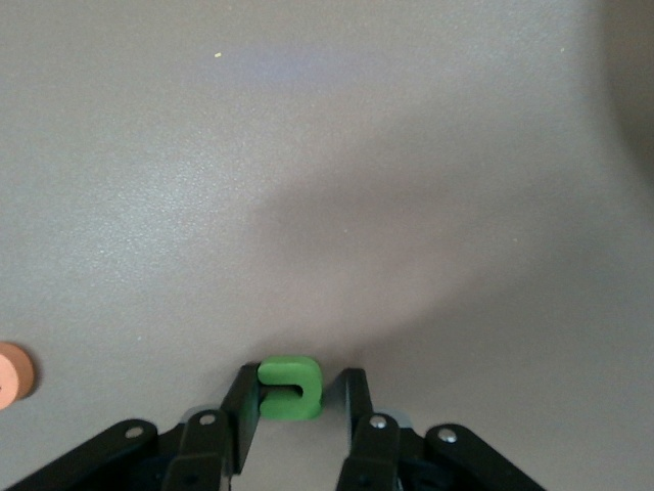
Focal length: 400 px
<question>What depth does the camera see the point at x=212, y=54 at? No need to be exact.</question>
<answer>143mm</answer>
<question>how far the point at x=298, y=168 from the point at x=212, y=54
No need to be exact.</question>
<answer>52mm</answer>
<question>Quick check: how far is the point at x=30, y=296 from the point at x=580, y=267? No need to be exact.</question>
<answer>215mm</answer>
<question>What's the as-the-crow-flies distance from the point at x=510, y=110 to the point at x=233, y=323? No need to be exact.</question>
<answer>131mm</answer>
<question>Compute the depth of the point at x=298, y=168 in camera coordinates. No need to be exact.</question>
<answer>147mm</answer>
